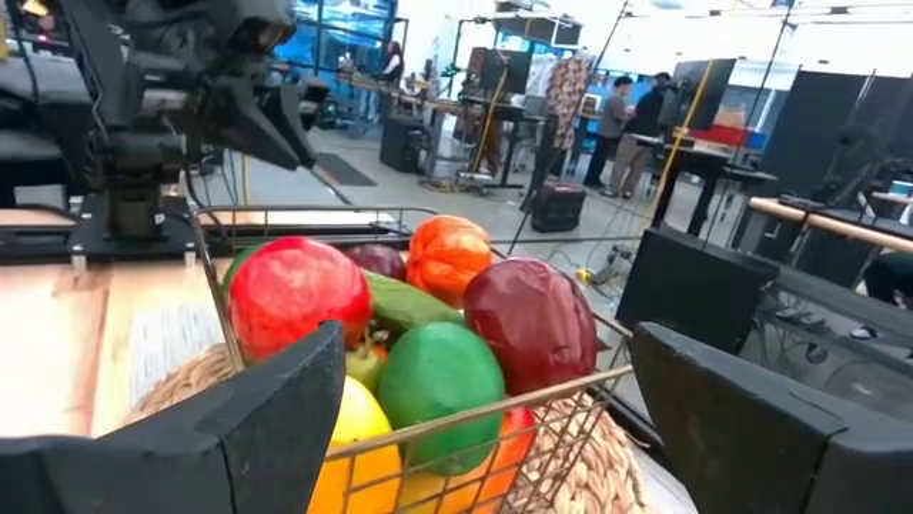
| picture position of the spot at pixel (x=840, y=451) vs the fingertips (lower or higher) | Lower. |
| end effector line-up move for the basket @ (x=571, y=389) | 4.7 centimetres to the right; 8.2 centimetres down. |
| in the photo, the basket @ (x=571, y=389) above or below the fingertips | Below. |
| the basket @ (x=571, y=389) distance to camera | 22.5 centimetres. |
